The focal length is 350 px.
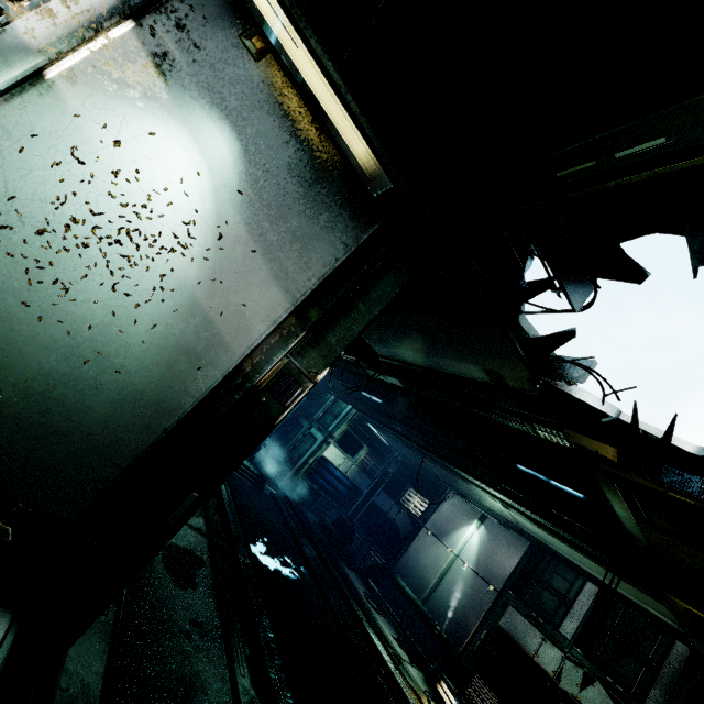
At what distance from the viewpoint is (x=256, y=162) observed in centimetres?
208

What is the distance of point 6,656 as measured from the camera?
1.65 metres

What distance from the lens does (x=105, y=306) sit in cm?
184

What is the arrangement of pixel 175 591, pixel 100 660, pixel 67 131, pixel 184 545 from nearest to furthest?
pixel 67 131 < pixel 100 660 < pixel 175 591 < pixel 184 545

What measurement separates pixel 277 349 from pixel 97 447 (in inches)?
43.6

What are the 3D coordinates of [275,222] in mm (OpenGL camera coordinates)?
(-473, 799, -2176)

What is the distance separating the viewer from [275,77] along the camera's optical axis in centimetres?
207

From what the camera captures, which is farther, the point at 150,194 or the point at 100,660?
the point at 100,660

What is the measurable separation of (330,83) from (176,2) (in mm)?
868

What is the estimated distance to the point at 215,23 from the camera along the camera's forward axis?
1.90 metres

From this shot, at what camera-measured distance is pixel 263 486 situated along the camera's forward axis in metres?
13.0

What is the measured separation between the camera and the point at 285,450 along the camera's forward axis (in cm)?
1617

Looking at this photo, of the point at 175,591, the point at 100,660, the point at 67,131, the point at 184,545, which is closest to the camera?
the point at 67,131

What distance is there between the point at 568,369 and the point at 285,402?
2884 millimetres

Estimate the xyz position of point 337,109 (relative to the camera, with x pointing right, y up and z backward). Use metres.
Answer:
(-0.09, 1.45, -2.10)

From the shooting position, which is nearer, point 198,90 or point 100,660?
point 198,90

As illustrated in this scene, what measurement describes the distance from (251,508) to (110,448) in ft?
37.1

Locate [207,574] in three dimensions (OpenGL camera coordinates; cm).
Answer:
(-207, -318, -503)

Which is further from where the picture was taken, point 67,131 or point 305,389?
point 305,389

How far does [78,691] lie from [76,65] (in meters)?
3.90

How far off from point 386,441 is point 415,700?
9258mm

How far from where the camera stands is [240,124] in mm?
2020

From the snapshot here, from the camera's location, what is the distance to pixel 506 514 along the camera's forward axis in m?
9.90
